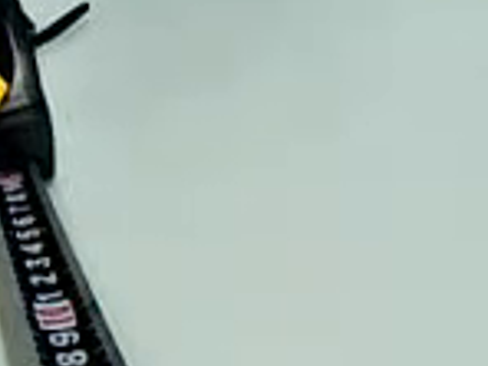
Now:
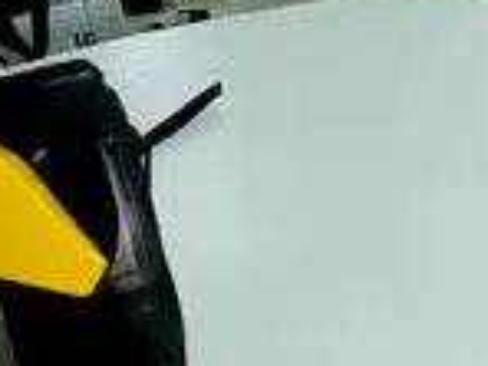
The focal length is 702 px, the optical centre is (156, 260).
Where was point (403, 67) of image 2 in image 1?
out of view
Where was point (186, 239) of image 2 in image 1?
[59, 100]
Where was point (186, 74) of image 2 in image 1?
[62, 1]
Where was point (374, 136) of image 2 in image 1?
[204, 34]
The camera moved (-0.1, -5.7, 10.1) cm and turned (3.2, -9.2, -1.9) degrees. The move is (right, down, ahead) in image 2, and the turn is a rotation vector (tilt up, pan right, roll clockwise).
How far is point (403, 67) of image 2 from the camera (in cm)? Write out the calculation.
Match in image 1: out of view, so can't triangulate
Depth by eye ≈ 40.1 cm
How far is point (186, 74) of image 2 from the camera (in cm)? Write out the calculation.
Match in image 1: (62, 1)
Lens distortion: too large to triangulate
Depth by eye ≈ 45.0 cm
